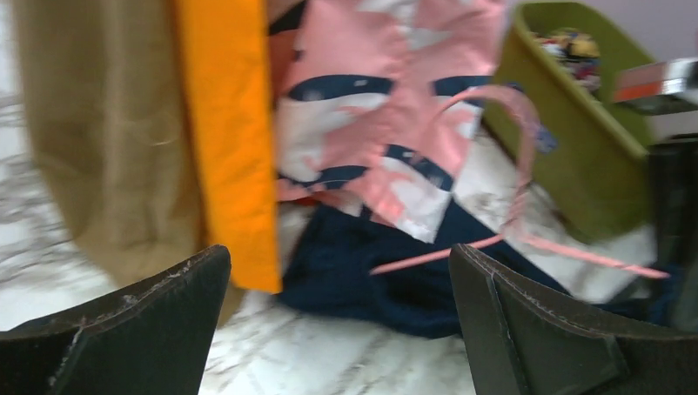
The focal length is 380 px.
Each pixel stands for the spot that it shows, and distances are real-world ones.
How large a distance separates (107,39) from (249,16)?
7.8 centimetres

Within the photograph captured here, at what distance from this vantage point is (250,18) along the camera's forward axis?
191 mm

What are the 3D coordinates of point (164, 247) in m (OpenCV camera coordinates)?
(-0.147, 0.040, 0.301)

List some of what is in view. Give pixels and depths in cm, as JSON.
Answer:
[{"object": "navy shorts", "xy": [395, 271], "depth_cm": 38.7}]

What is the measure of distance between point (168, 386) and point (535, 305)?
9.5cm

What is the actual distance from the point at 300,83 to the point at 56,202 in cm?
24.0

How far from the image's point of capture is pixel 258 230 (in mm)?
269

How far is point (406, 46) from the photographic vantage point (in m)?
0.255

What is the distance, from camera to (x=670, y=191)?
25.4 centimetres

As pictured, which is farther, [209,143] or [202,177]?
[202,177]

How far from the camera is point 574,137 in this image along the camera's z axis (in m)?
0.502

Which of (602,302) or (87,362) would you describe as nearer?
(87,362)

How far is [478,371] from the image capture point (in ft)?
0.378

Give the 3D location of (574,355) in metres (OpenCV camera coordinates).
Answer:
(0.040, 0.028, 0.065)

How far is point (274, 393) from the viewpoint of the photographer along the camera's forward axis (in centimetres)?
33.5

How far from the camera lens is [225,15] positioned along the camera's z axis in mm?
189

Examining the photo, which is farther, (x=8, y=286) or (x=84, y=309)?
(x=8, y=286)

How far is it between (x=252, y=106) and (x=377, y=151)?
0.379ft
